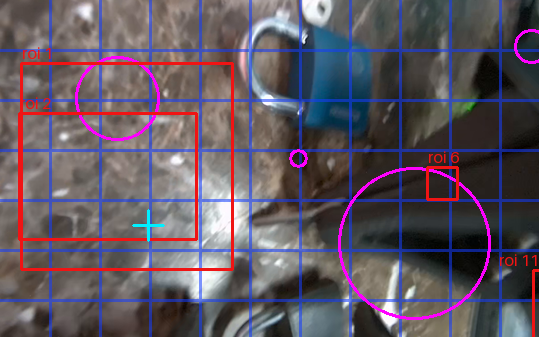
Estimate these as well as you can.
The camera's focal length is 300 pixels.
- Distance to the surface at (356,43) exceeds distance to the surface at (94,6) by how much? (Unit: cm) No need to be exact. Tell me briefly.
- by 4 centimetres
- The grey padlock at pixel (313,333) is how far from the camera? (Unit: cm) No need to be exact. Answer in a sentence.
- Its depth is about 12 centimetres.
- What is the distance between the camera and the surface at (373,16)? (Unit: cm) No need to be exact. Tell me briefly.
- 15 centimetres from the camera.
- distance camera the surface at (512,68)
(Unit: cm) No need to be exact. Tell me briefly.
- Looks like 10 centimetres.
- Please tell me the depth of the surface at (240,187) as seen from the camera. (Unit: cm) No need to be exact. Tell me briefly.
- About 11 centimetres from the camera.
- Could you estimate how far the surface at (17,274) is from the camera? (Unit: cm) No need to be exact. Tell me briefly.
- Looks like 8 centimetres.
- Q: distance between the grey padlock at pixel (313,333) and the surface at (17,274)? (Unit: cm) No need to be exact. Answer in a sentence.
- They're about 9 centimetres apart.
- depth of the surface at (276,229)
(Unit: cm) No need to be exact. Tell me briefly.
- 12 centimetres or so.
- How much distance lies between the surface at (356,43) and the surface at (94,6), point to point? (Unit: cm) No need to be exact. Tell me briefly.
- Roughly 9 centimetres in a straight line.
